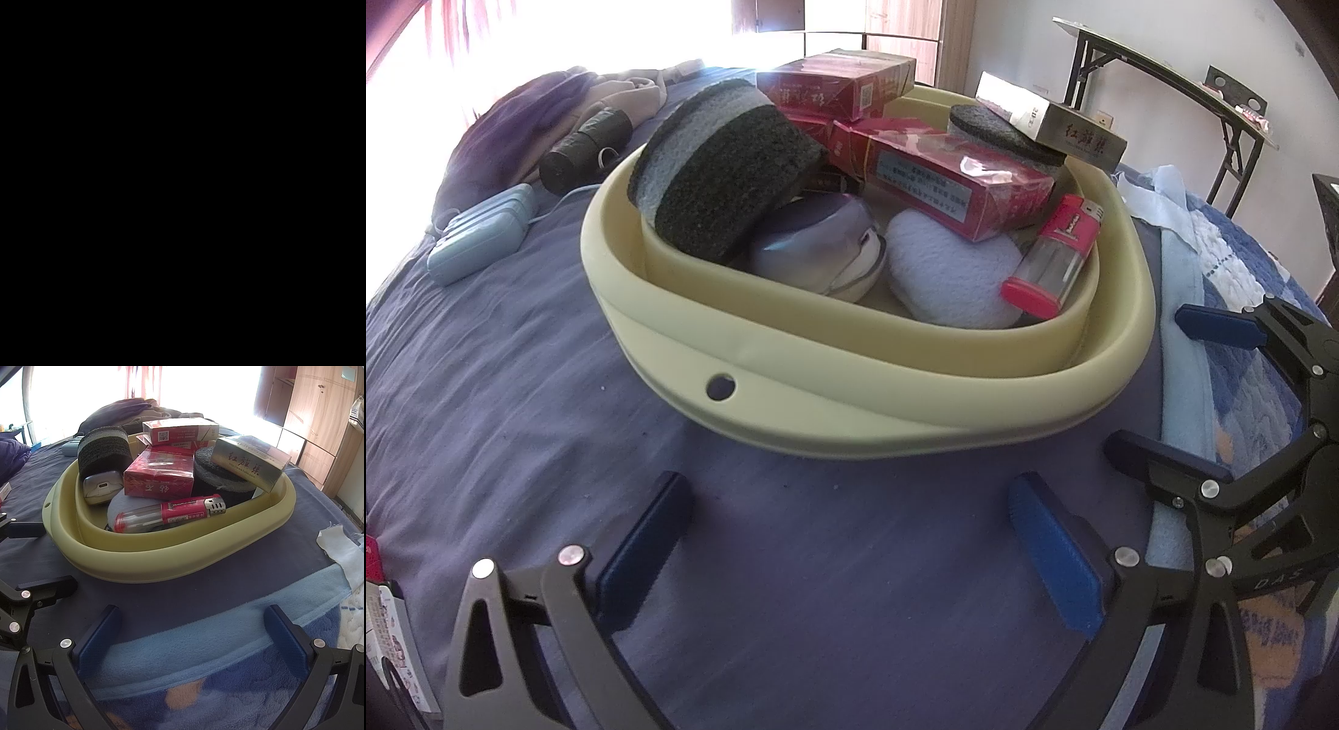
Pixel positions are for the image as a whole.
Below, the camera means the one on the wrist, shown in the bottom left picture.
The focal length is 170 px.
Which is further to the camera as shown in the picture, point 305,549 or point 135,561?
point 305,549

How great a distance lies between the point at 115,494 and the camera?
17.1 cm

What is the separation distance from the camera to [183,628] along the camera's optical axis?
0.345 feet

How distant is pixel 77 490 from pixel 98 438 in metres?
0.068

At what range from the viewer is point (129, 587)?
0.127m

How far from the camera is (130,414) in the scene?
356 mm

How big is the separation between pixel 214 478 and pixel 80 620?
163 millimetres

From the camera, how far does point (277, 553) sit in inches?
5.74

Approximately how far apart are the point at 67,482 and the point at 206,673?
0.233 metres

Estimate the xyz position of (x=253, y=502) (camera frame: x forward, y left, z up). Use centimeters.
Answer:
(14.3, -6.4, 4.1)

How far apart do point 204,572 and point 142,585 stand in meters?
0.050

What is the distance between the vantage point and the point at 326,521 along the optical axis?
178 millimetres

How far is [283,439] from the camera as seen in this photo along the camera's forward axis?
120.8cm

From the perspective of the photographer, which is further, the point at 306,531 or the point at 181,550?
the point at 306,531

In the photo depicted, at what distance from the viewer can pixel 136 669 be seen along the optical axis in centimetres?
8.4

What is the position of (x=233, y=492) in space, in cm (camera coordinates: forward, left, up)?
(14.8, -4.6, 5.1)

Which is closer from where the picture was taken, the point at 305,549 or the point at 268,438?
the point at 305,549
